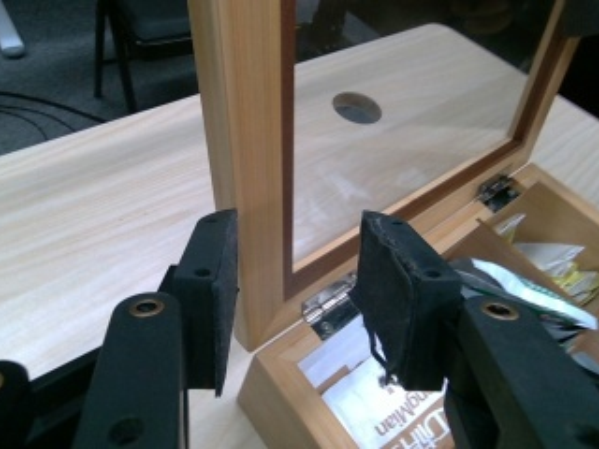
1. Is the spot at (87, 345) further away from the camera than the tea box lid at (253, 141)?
yes
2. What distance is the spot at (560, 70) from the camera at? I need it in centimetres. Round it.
It's 24 centimetres away.
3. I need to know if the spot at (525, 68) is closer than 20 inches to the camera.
yes
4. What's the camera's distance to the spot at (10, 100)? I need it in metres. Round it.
The depth is 1.16 metres.
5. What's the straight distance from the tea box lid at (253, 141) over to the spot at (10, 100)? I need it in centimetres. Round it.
It comes to 140 centimetres.
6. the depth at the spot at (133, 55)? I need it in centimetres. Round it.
The depth is 83 centimetres.
